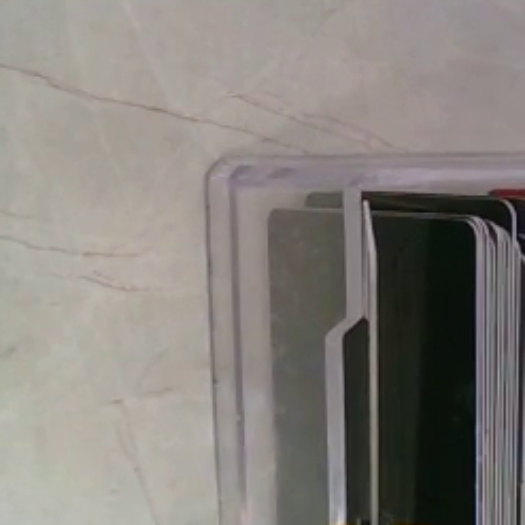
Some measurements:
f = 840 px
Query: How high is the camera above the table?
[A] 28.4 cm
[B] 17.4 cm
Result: B
